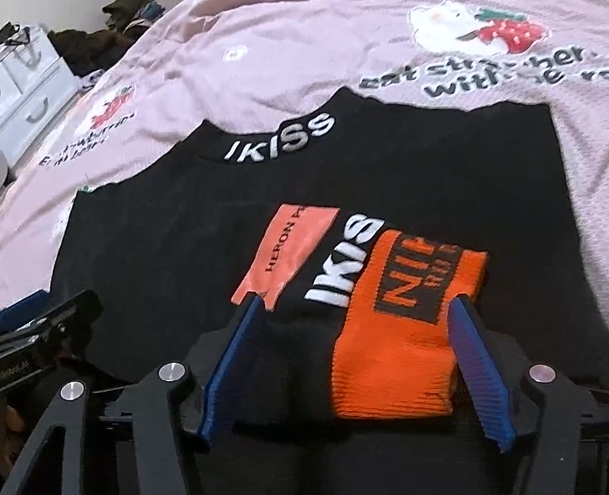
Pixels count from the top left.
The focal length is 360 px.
| real distance point (546, 66) to point (253, 175) | 25.1 cm |
| point (546, 66) z distance from camera | 21.6 cm |
| distance camera to point (577, 106) | 18.1 cm |
| point (253, 175) range from camera | 25.8 cm |
